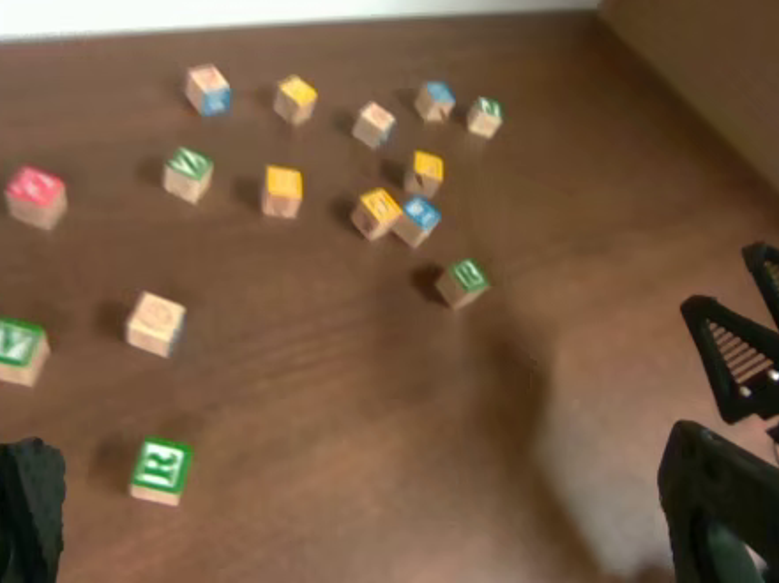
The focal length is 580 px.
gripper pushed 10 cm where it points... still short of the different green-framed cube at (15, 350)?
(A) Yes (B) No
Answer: (A)
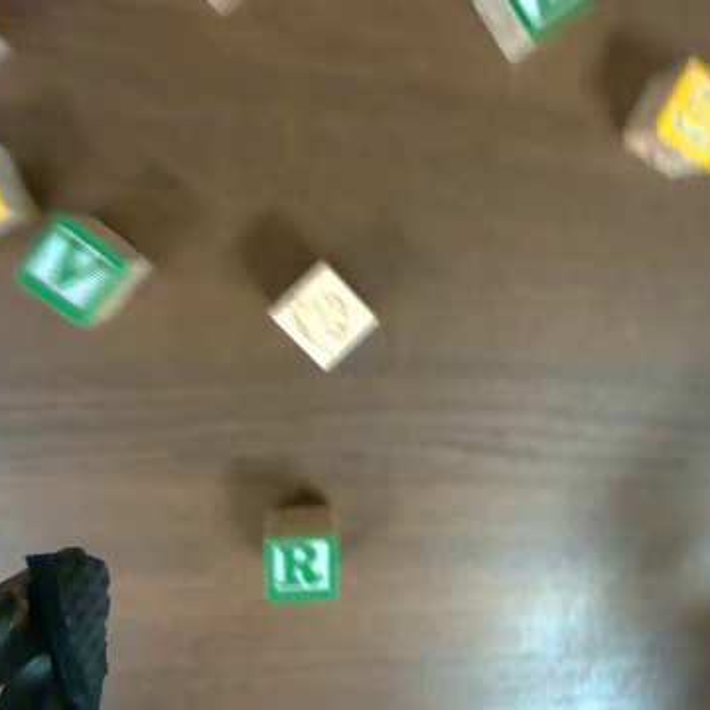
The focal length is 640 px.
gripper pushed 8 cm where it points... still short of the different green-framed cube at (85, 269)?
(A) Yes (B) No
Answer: (A)
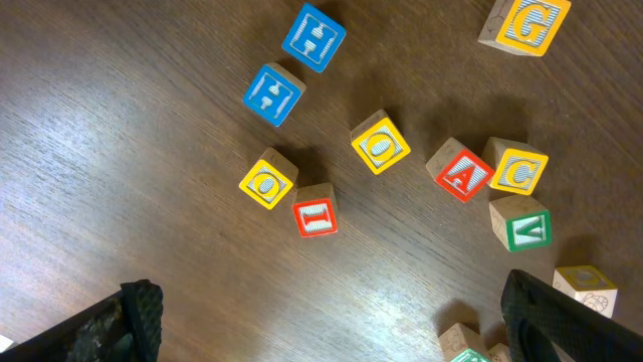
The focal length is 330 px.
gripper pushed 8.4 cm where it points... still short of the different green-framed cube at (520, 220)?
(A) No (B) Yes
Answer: (B)
